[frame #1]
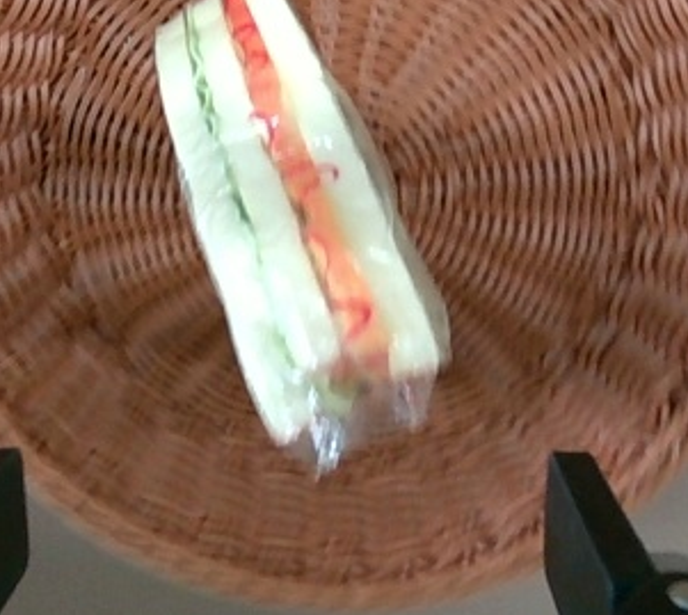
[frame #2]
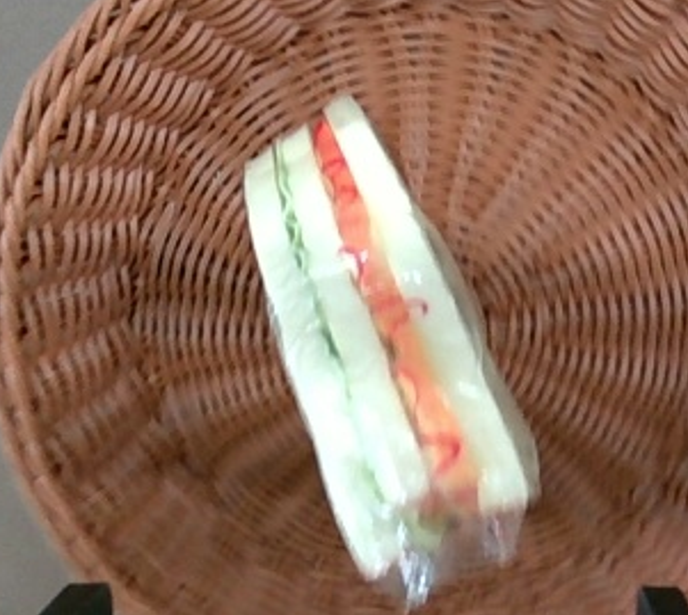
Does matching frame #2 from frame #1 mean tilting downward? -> no
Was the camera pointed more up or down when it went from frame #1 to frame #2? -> up
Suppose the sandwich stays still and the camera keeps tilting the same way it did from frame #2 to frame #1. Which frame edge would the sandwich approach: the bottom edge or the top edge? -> the top edge
